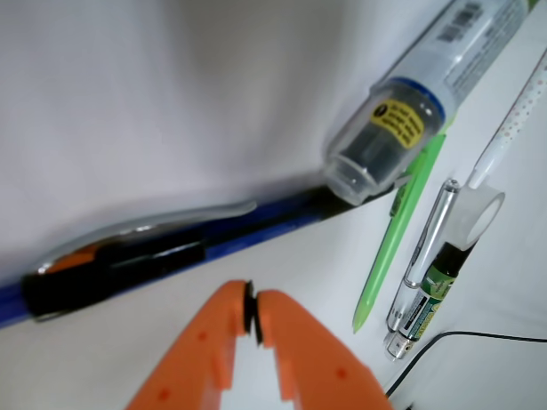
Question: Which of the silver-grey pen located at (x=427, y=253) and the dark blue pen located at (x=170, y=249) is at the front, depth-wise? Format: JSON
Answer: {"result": "dark blue pen"}

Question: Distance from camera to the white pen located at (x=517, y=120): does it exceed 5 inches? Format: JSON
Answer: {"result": true}

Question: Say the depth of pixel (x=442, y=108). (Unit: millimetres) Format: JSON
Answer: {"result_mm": 82}

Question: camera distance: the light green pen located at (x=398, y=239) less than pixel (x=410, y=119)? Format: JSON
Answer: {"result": false}

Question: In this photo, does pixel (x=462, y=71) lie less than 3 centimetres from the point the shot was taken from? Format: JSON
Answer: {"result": false}

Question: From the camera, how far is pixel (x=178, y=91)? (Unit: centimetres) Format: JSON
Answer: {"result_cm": 6.2}

